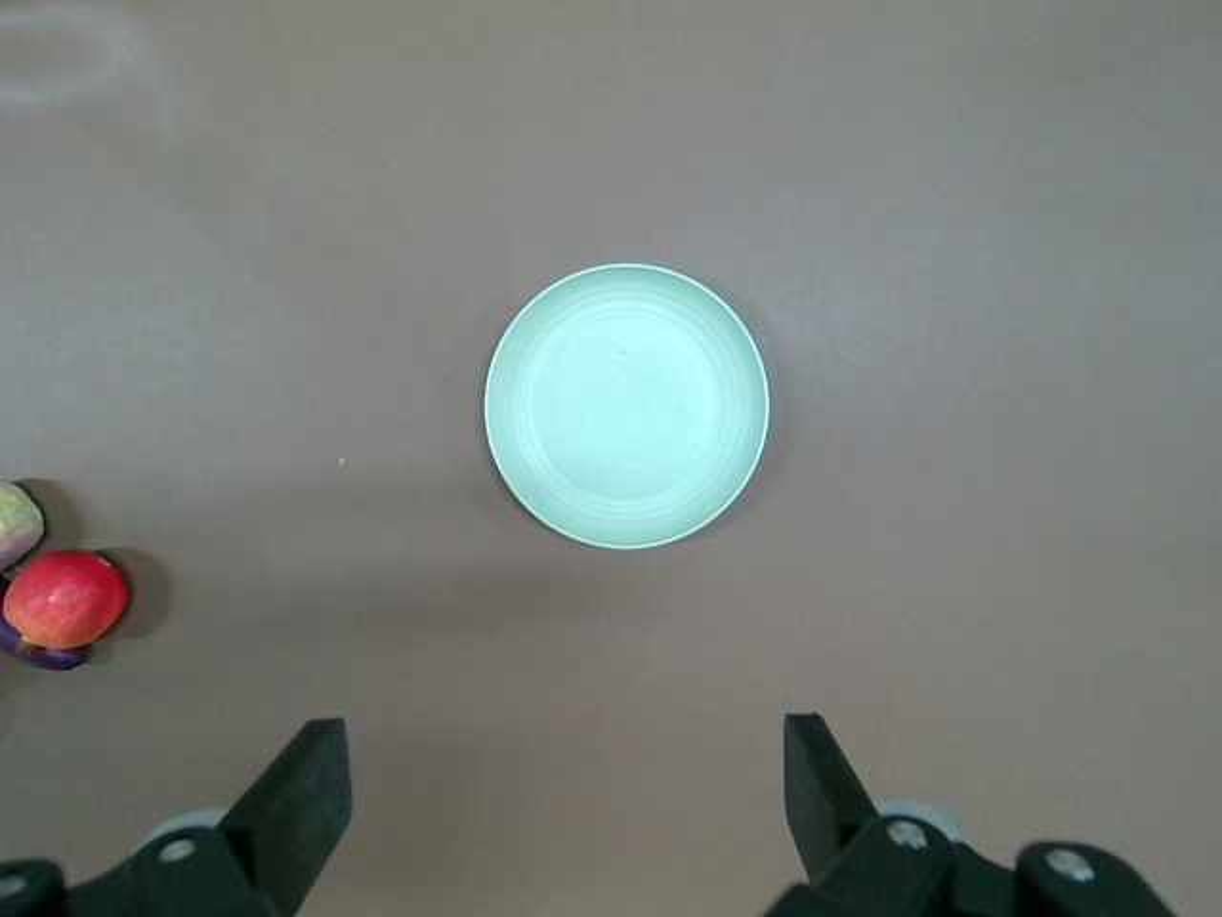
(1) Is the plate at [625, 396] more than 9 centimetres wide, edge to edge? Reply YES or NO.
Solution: YES
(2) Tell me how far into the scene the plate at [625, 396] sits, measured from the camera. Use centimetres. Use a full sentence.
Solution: In this image, the depth of the plate at [625, 396] is roughly 60.3 centimetres.
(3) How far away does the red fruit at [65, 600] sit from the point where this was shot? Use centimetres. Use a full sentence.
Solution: The camera sees the red fruit at [65, 600] at a depth of 57.8 centimetres.
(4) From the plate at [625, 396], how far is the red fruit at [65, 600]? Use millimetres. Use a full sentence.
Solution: The distance of the plate at [625, 396] from the red fruit at [65, 600] is about 472 millimetres.
